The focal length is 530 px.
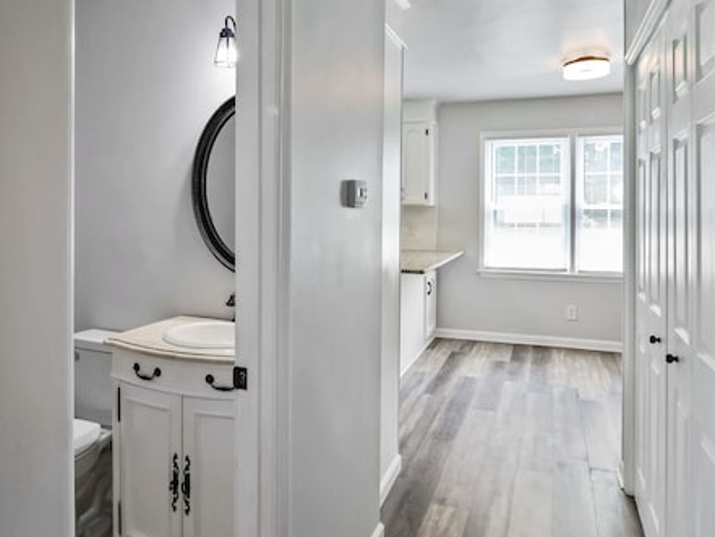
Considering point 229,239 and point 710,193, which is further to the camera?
point 229,239

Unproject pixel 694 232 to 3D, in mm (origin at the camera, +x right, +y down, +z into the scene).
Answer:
(897, -98, 1412)

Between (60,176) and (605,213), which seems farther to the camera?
(605,213)

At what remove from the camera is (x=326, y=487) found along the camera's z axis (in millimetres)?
1716

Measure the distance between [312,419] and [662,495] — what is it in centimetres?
130

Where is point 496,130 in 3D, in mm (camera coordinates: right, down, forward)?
(1415, -1403, 5298)

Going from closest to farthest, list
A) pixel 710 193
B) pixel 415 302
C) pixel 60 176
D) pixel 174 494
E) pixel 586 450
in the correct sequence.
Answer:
pixel 60 176
pixel 710 193
pixel 174 494
pixel 586 450
pixel 415 302

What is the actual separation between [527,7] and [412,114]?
2591mm

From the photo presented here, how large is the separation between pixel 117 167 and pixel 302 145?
144 cm

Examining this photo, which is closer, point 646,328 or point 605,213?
point 646,328

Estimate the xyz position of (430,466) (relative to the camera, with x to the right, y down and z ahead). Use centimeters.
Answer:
(40, 106, 299)

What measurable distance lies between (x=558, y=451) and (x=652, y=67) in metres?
2.17

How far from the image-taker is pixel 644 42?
2084 mm

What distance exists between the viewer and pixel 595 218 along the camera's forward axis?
507 cm

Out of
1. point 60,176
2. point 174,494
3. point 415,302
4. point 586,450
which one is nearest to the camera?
point 60,176

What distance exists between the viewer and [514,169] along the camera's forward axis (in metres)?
5.34

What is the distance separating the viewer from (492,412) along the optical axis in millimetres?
3725

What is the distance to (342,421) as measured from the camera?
1832 millimetres

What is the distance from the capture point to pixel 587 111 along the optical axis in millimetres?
4960

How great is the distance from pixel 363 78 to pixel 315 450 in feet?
4.08

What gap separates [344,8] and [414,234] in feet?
13.4

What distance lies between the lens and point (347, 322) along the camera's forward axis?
1826 millimetres

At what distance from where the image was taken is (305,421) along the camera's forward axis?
153 cm
